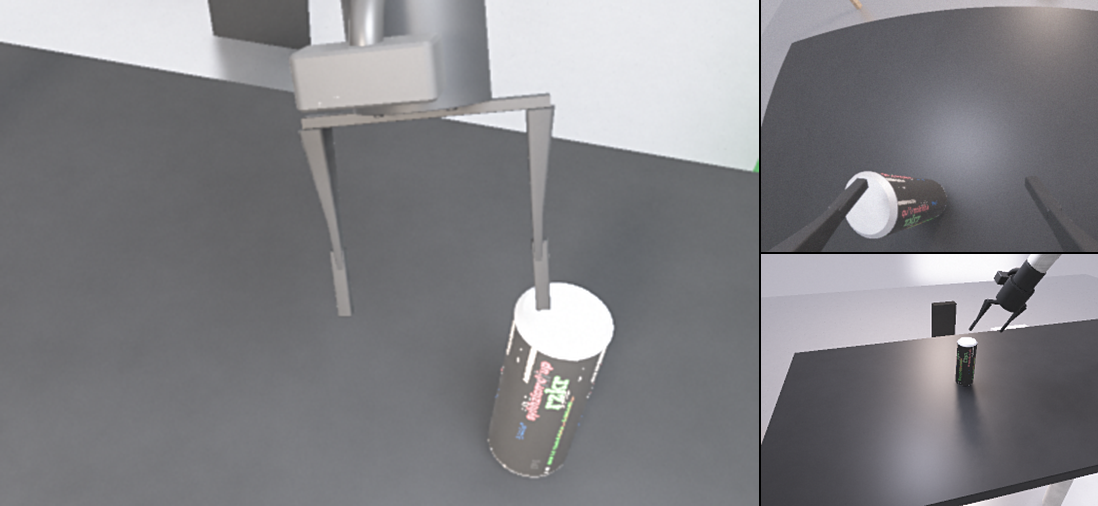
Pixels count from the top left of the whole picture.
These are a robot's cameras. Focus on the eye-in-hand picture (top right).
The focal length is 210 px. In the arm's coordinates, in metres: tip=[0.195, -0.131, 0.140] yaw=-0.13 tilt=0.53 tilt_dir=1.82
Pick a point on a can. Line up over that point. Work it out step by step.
Can: pixel (894, 203)
Spot straight below the gripper: (978, 185)
Gap right in the image ≈ -0.041 m
Gap up in the image ≈ -0.014 m
Image right, in the arm's axes = (cos(yaw), sin(yaw)) = (cos(-0.13), sin(-0.13)) = (0.992, -0.130)
Image up, in the arm's axes = (-sin(yaw), cos(yaw)) = (0.130, 0.992)
Move = gap right × image right + gap up × image up = -0.041 × (0.992, -0.130) + (-0.014) × (0.130, 0.992) = (-0.042, -0.009) m
Target = tip + move = (0.195, -0.131) + (-0.042, -0.009) = (0.153, -0.140) m
Distance to move = √((-0.042)² + (-0.009)²) = 0.043 m
Lined up to begin with (within 0.02 m)? 0.043 ≥ 0.02, so no
